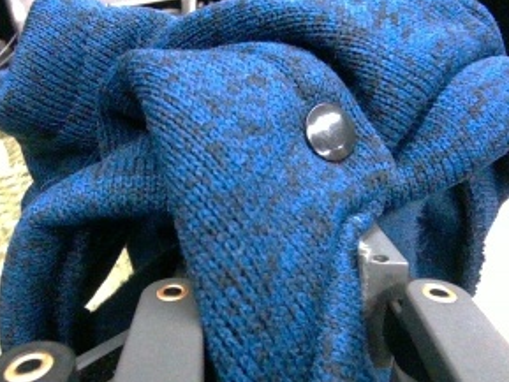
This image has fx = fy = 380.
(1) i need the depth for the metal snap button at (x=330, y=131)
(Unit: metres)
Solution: Maybe 0.079 metres.
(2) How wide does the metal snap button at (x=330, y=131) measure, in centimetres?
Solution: Looks like 1.2 centimetres.
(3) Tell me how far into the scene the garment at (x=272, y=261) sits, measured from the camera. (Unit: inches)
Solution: It's roughly 2.7 inches from the lens.
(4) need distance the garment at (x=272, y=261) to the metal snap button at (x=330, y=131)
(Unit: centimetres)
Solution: Around 3.0 centimetres.
